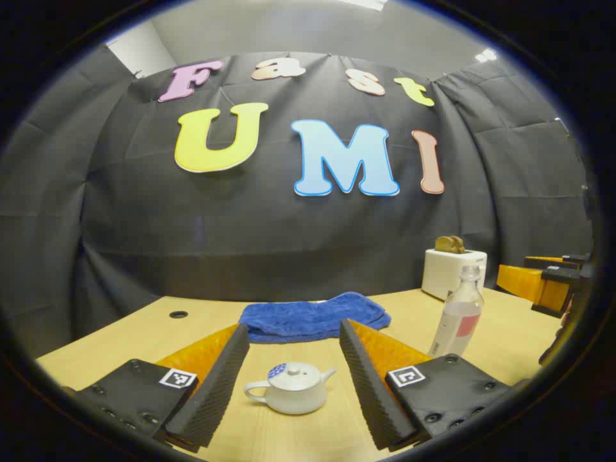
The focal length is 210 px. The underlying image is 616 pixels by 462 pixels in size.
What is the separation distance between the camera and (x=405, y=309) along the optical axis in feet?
1.684

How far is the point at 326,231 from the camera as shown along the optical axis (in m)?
0.668

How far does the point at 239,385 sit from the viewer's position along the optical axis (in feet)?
0.739

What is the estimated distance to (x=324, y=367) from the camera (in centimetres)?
29.3

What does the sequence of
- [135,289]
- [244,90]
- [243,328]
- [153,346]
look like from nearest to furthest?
[243,328], [153,346], [135,289], [244,90]

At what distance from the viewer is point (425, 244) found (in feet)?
2.344

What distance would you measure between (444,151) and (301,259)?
2.770 feet

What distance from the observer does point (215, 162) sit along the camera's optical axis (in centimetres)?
59.6

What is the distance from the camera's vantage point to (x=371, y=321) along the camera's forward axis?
0.432 meters

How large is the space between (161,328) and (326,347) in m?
0.414

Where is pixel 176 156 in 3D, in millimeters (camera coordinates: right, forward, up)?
(-457, 573, 307)

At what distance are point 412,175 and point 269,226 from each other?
23.30 inches

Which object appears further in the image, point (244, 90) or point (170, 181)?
point (244, 90)

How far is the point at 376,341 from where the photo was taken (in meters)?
0.104

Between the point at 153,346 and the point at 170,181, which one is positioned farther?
the point at 170,181

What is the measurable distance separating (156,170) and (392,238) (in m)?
0.898

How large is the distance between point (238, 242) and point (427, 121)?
1035 millimetres

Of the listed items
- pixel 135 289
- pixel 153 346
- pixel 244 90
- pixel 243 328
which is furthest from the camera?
pixel 244 90

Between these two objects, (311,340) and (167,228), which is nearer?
(311,340)

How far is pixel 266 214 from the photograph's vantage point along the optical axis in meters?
0.642

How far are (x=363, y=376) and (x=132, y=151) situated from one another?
1000 millimetres

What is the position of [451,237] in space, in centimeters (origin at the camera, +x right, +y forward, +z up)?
(44.4, 52.1, -1.8)

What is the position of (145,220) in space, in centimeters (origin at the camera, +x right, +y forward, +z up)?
(-56.5, 55.5, 4.7)
